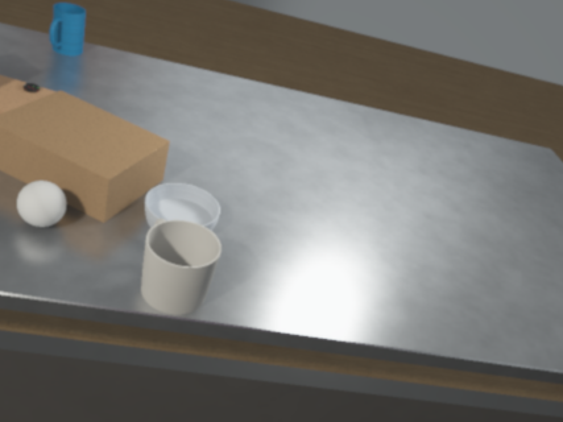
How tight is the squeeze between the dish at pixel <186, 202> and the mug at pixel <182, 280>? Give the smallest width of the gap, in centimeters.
3.9
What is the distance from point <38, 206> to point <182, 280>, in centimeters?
24.4
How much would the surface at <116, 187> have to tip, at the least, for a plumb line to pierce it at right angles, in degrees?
90
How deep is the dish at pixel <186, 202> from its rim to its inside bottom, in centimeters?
2.8
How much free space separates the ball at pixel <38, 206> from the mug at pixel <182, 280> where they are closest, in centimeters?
13.4
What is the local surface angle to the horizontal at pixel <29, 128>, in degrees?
0
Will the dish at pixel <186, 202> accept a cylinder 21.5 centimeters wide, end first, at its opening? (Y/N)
N
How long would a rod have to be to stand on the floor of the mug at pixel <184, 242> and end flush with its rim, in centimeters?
8.6
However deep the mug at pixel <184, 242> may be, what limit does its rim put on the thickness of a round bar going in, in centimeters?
9.5
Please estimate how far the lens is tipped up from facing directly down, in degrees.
57
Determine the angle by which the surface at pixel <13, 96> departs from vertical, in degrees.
90
